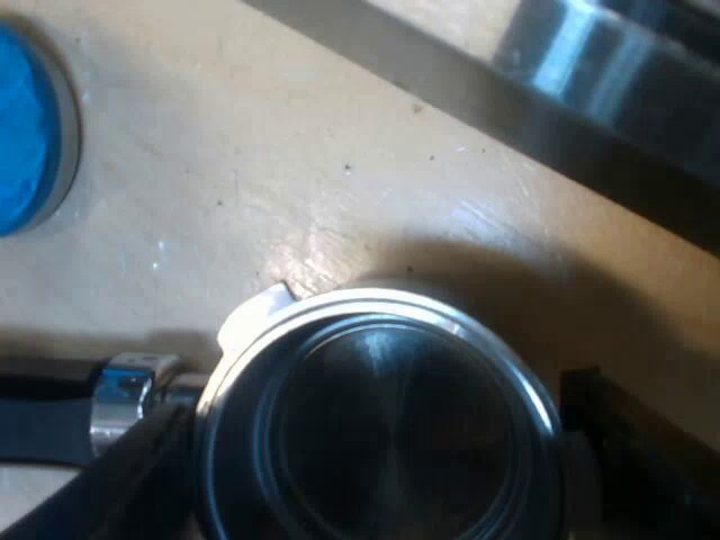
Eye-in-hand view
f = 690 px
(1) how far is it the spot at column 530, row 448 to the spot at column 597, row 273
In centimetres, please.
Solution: 3.8 centimetres
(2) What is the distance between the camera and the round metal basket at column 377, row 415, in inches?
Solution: 5.1 inches
